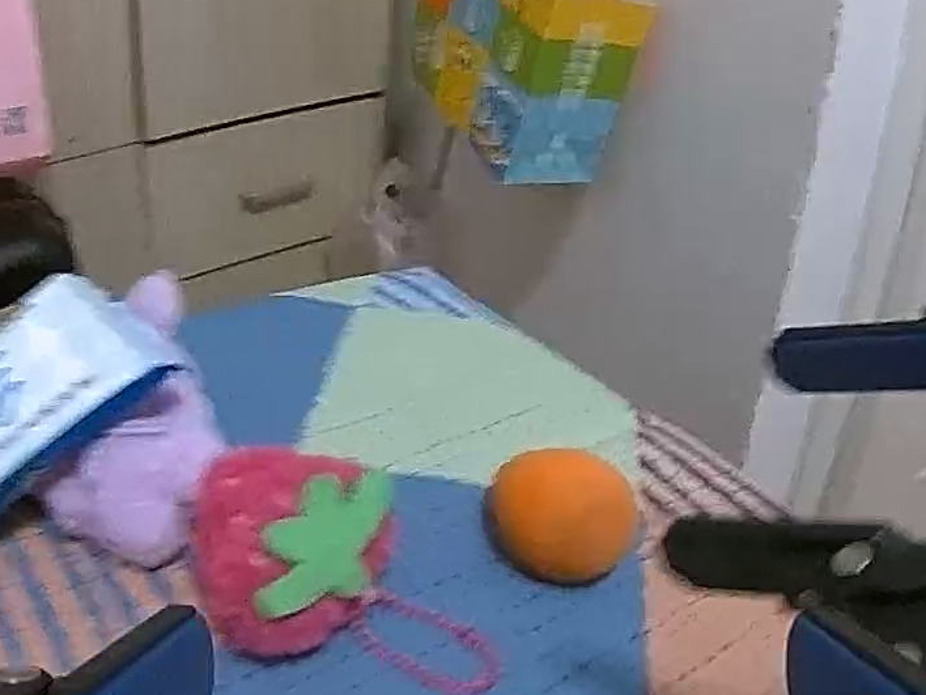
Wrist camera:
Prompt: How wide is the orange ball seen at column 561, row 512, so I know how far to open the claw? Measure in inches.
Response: 1.8in

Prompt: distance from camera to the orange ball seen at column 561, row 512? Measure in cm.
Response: 29.0cm

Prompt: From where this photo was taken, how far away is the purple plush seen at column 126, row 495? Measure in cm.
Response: 28.5cm

